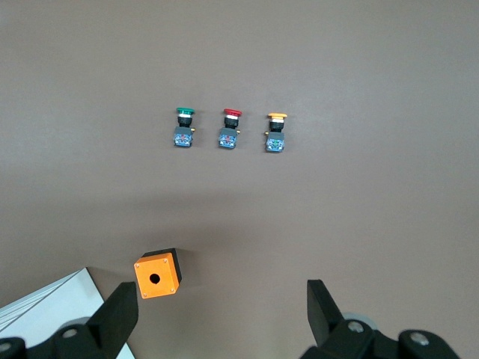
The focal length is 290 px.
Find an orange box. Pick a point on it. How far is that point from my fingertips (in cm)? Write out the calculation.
Where the fingertips would meet: pixel (222, 286), depth: about 16.4 cm
Orange box: pixel (159, 274), depth: about 59.0 cm
Ahead = object depth - fingertip depth = 59.0 - 16.4 = 42.6 cm
Right of the fingertips: about -15.7 cm
Down from the fingertips: about 13.3 cm
Total distance = sqrt(ahead^2 + right^2 + down^2) = sqrt(42.6^2 + (-15.7)^2 + 13.3^2) = 47.3 cm
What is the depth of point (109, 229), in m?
0.651
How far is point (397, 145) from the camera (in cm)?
61.0
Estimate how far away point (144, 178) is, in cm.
63.6
